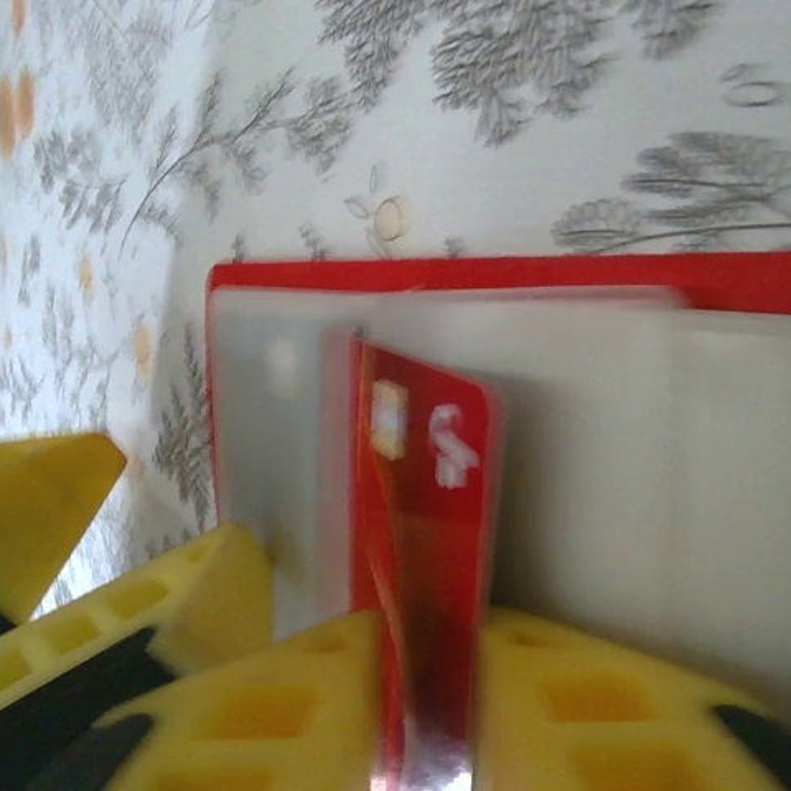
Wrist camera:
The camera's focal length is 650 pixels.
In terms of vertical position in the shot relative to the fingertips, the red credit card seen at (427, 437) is further up.
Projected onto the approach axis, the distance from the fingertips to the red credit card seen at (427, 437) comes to 0.9 centimeters.
